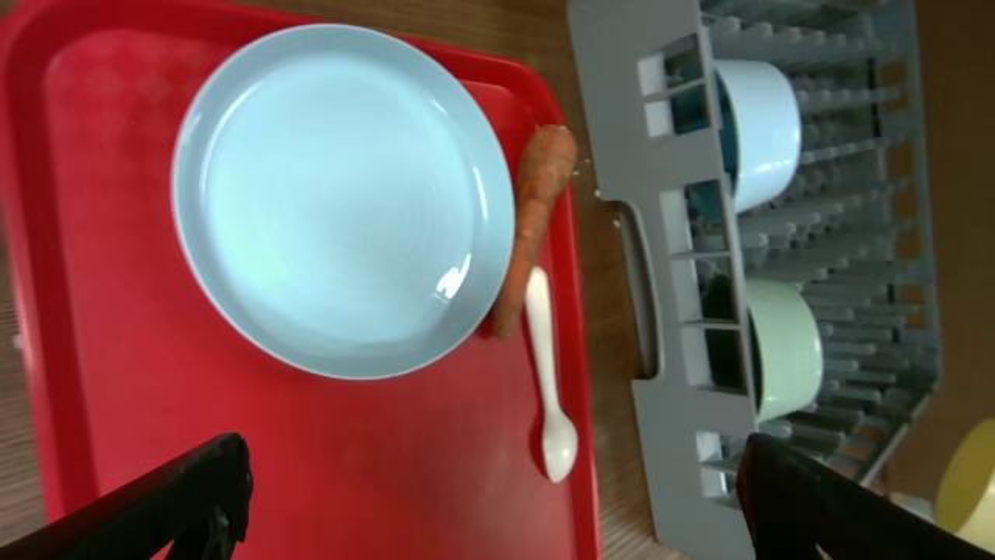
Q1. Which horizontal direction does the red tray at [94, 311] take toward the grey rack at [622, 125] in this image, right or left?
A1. right

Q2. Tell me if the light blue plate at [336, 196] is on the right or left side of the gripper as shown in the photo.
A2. left

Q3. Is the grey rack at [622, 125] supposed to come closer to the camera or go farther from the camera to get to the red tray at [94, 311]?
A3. closer

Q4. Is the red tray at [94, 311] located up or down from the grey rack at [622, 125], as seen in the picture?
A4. down

